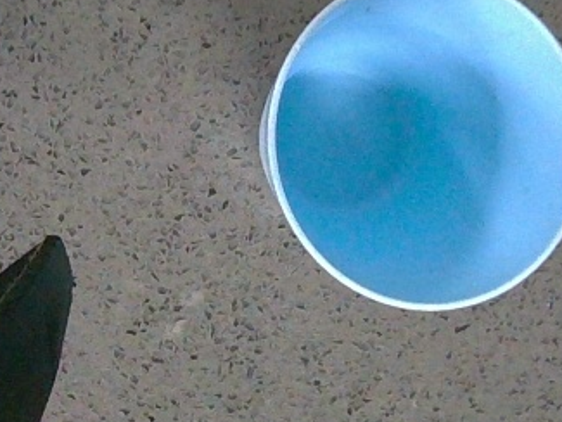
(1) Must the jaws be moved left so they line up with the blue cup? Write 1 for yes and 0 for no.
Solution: 0
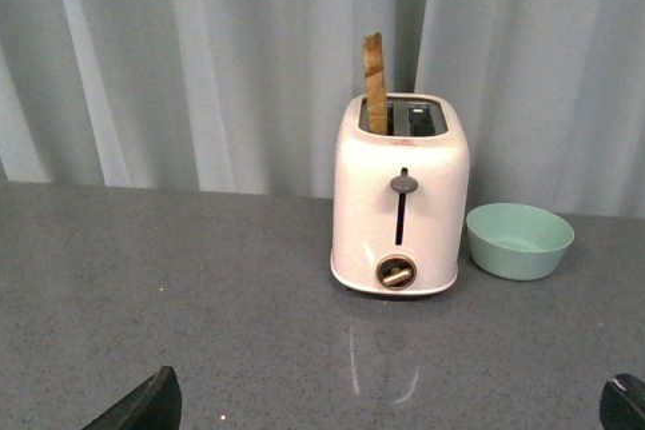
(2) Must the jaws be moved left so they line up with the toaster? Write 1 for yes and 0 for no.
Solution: 0
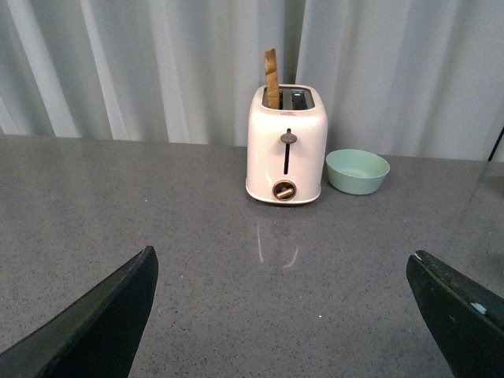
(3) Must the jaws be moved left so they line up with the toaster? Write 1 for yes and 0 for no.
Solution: 0
